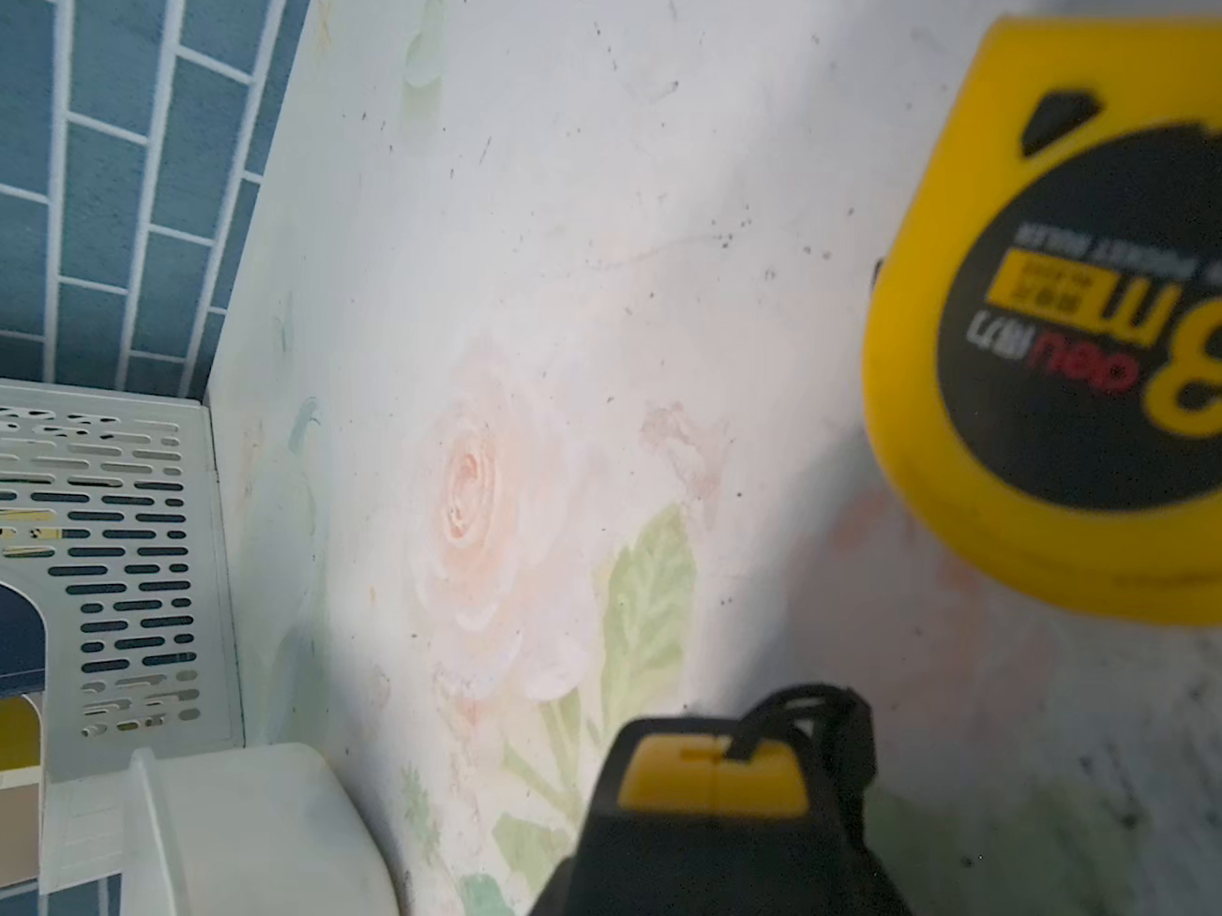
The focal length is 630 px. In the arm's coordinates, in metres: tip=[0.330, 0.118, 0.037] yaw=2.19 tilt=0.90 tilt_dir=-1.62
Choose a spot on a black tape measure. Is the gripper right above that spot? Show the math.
Black tape measure: at (709, 777)
Where the gripper would land: (811, 819)
Gap right in the picture ≈ 0.013 m (measured in the arm's xy plane; from this camera angle, the point appears left of the landing spot)
Gap up in the picture ≈ 0.019 m
Picture right, in the arm's axes = (cos(yaw), sin(yaw)) = (cos(2.19), sin(2.19)) = (-0.580, 0.814)
Picture up, in the arm's axes = (-sin(yaw), cos(yaw)) = (-0.814, -0.580)
Move = gap right · picture right + gap up · picture up = 0.013 · (-0.580, 0.814) + 0.019 · (-0.814, -0.580) = (-0.023, 0.000) m
New position = tip + move = (0.330, 0.118) + (-0.023, 0.000) = (0.307, 0.118) m
Distance to move = √((-0.023)² + 0.000²) = 0.023 m
Lined up (within 0.02 m)? 0.023 ≥ 0.02, so no
